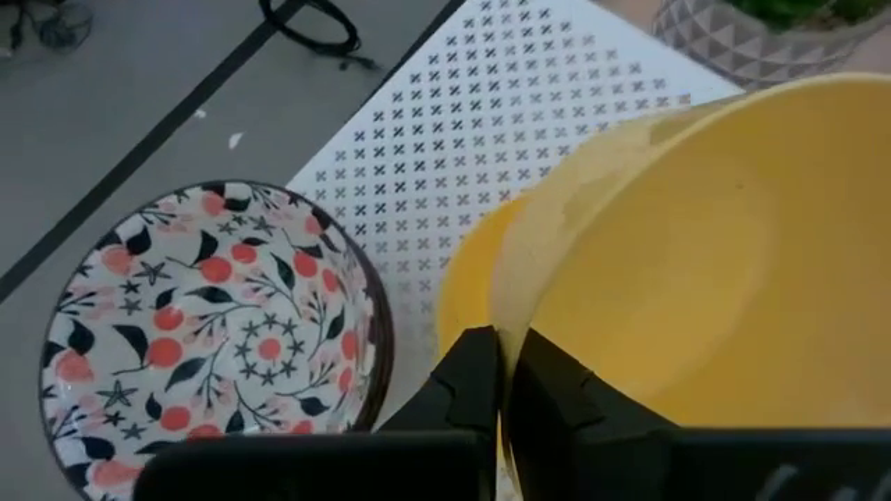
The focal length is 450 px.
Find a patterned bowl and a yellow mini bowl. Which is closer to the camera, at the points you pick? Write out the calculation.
Patterned bowl: pixel (195, 334), depth ≈ 19.4 cm
Yellow mini bowl: pixel (710, 265), depth ≈ 13.6 cm
Comparison: 13.6 < 19.4
Closer to the camera: yellow mini bowl
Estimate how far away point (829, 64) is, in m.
0.281
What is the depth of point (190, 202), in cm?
17.1
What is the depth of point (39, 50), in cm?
161.9
